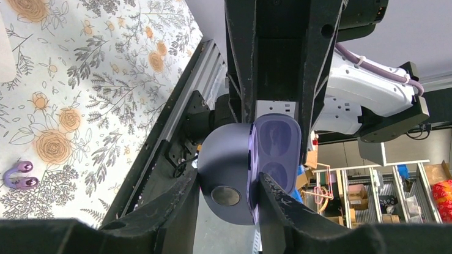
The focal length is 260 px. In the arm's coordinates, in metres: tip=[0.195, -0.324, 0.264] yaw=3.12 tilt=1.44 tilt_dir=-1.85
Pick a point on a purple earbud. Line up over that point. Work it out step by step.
Purple earbud: pixel (21, 183)
Spot straight below the gripper: (1, 209)
Error right in the picture: about 0.002 m
Error up in the picture: about 0.025 m
Picture right, in the arm's axes = (cos(yaw), sin(yaw)) = (cos(3.12), sin(3.12)) = (-1.000, 0.022)
Picture up, in the arm's axes = (-sin(yaw), cos(yaw)) = (-0.022, -1.000)
Move = error right * picture right + error up * picture up = 0.002 * (-1.000, 0.022) + 0.025 * (-0.022, -1.000) = (-0.003, -0.025) m
Target = tip + move = (0.195, -0.324) + (-0.003, -0.025) = (0.192, -0.349) m
Distance to move = sqrt((-0.003)^2 + (-0.025)^2) = 0.025 m
Lined up already (within 0.02 m)? 0.025 >= 0.02, so no
